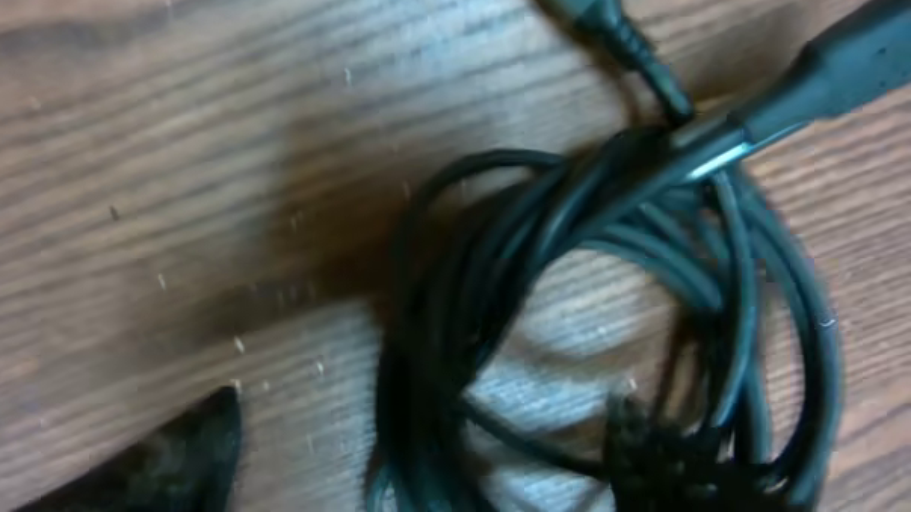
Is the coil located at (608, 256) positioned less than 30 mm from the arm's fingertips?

No.

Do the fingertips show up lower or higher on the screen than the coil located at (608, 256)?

Lower.

